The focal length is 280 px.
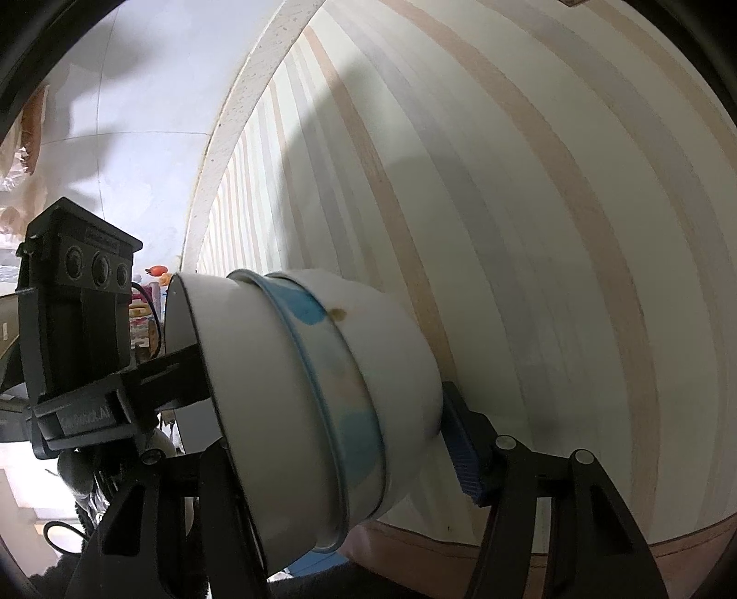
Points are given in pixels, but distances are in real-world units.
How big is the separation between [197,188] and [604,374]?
1.948ft

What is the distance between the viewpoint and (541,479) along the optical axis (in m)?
0.064

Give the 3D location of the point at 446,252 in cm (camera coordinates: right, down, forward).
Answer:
(3.3, -2.6, 12.2)

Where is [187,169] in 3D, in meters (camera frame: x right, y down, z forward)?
(-0.324, -0.249, 0.377)

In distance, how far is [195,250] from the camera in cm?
60.7

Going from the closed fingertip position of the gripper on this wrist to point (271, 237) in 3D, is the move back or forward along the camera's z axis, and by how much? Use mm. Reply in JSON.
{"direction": "forward", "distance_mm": 136}

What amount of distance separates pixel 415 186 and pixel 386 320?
7.2cm

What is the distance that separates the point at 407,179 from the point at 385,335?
84 mm

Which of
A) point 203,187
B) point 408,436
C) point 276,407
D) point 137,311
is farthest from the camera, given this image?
point 137,311

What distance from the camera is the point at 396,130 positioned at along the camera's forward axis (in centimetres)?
13.3

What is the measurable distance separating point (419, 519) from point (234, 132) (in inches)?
20.31

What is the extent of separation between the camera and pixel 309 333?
82 mm

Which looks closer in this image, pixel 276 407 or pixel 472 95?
pixel 276 407

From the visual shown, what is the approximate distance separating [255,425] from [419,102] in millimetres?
158

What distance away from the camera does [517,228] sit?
9.6cm

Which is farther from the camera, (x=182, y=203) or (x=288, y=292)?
(x=182, y=203)

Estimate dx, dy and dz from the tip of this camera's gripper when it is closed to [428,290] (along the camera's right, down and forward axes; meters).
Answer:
(0.025, -0.046, 0.002)

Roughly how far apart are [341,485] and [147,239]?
0.695 metres

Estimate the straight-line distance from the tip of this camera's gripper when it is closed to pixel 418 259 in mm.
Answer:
65

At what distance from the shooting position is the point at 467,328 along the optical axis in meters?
0.118

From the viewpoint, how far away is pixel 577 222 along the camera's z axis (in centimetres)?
7.8

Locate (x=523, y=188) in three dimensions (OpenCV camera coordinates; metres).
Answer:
(0.058, -0.047, 0.091)

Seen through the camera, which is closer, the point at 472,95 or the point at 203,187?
the point at 472,95

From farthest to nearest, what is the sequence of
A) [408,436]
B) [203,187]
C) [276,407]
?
[203,187]
[408,436]
[276,407]

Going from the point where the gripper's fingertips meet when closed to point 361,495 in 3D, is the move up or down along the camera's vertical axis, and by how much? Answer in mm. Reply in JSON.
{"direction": "down", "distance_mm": 24}

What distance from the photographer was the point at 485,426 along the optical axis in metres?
0.090

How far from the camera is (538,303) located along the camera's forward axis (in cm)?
9.3
